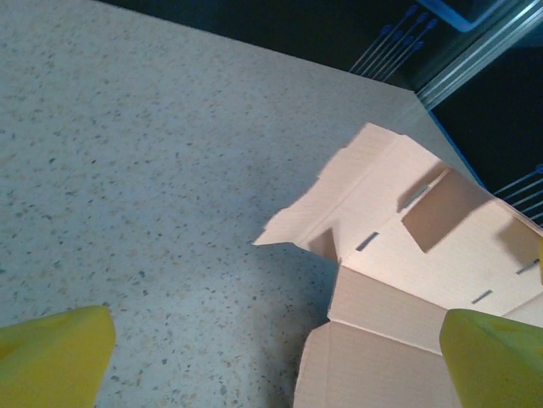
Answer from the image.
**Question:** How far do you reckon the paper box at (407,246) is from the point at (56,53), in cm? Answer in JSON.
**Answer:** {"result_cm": 30.0}

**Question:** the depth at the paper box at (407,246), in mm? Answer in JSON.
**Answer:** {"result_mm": 236}

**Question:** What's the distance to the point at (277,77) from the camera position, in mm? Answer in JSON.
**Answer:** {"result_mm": 421}

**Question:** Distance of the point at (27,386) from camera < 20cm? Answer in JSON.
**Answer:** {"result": true}

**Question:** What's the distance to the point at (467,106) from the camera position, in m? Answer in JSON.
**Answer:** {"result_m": 0.707}

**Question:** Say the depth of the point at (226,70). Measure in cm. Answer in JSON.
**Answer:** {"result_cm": 36.6}

